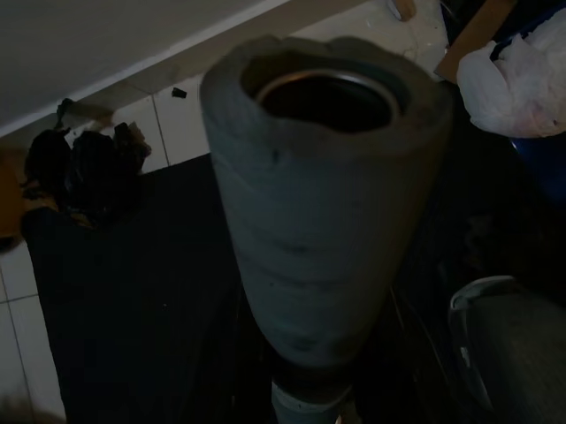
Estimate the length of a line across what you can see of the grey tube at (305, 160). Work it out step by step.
Actual size ≈ 4.7 cm
Edges: (250, 305), (353, 39)
Apparent size = √((353 − 250)² + (305 − 39)²) = 285 px
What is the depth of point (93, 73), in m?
0.676
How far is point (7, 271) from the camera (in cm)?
95.7
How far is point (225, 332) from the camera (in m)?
0.064
